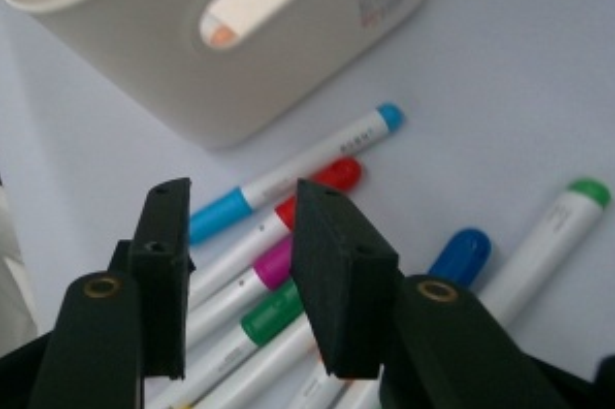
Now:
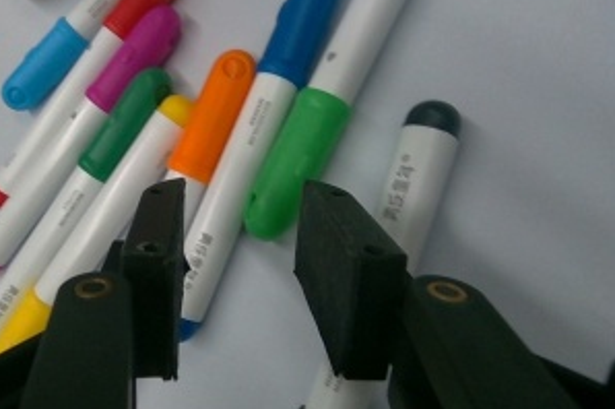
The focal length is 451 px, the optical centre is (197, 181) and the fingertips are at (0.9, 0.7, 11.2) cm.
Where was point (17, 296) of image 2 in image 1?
out of view
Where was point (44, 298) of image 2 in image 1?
out of view
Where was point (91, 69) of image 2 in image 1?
[260, 246]
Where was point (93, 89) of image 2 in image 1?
[261, 266]
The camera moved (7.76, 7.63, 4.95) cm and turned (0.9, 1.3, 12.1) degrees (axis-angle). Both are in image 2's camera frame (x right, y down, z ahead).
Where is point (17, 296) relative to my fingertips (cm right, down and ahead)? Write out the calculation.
Match in image 1: out of view, so can't triangulate
Depth ~ 17.4 cm
Right of the camera = (x - centre x) * depth / focal length = (17 - 197) * 17.4 / 451 = -6.9 cm
Down from the camera = (y - centre y) * depth / focal length = (296 - 181) * 17.4 / 451 = 4.4 cm
Offset = (right, down, depth) - fingertips = (-6.9, 4.4, 17.4) - (0.9, 0.7, 11.2) = (-7.8, 3.7, 6.2) cm
Between the fingers? no
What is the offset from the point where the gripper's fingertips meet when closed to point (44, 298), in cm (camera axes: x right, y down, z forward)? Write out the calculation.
Match in image 1: out of view, so can't triangulate
Depth ~ 16.7 cm
Right of the camera = (x - centre x) * depth / focal length = (44 - 197) * 16.7 / 451 = -5.7 cm
Down from the camera = (y - centre y) * depth / focal length = (298 - 181) * 16.7 / 451 = 4.3 cm
Offset = (right, down, depth) - fingertips = (-5.7, 4.3, 16.7) - (0.9, 0.7, 11.2) = (-6.6, 3.6, 5.5) cm
Between the fingers? no
